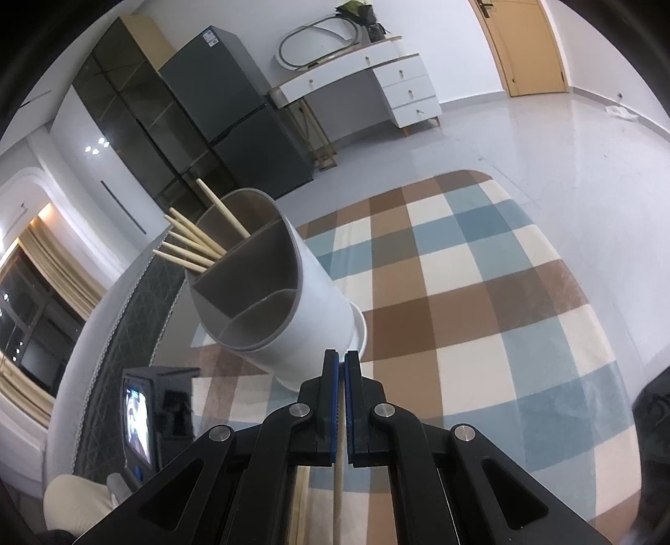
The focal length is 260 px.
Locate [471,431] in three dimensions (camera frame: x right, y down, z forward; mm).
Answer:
(40, 43, 64)

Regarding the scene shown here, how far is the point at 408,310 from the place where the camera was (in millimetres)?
269

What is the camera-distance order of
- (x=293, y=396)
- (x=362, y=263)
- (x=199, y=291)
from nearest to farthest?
(x=199, y=291) → (x=293, y=396) → (x=362, y=263)

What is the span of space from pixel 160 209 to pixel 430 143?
225.7 centimetres

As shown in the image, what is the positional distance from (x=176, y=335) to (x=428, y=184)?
0.94 meters

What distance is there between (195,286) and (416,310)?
0.22 m

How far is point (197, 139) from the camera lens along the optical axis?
1.44 meters

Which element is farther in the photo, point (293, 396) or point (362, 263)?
point (362, 263)

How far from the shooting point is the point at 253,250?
203 millimetres

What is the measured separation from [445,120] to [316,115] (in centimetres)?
104.7

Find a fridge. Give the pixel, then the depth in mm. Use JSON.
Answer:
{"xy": [235, 118], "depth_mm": 1299}

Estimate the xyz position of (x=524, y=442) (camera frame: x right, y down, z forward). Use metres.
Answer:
(0.140, 0.116, 0.135)

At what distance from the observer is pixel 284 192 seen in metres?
1.76

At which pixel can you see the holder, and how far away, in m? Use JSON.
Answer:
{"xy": [293, 310], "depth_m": 0.175}

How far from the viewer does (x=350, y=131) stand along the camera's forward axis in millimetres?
1907

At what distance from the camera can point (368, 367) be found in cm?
24.8

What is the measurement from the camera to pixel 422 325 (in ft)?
0.82

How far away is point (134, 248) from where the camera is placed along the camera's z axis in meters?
2.08

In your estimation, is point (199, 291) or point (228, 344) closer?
point (228, 344)
